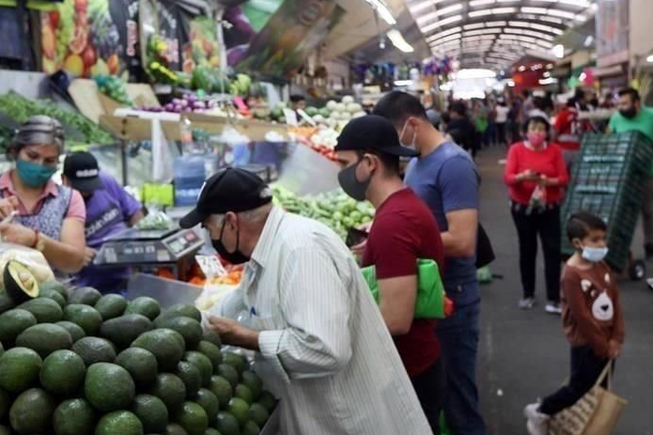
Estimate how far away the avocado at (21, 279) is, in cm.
162.2
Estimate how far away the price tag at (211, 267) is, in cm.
321.9
